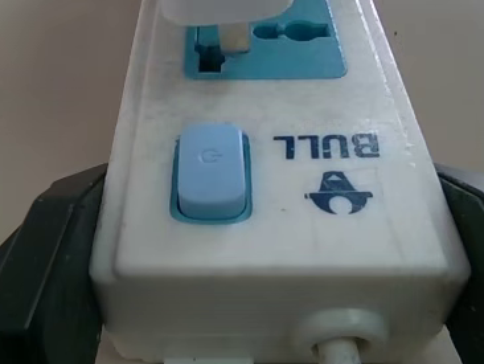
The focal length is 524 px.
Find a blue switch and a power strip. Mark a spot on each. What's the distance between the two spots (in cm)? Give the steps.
Blue switch: at (211, 170), depth ≈ 8.5 cm
Power strip: at (319, 180), depth ≈ 8.8 cm
Gap across the image ≈ 1.8 cm
Depth gap = 8.8 − 8.5 = 0.3 cm
Straight-line distance = √(gap across the image² + depth gap²) = √(1.8² + 0.3²) = 1.8 cm
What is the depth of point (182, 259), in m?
0.08
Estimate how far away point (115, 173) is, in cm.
9.0
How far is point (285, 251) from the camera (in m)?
0.08
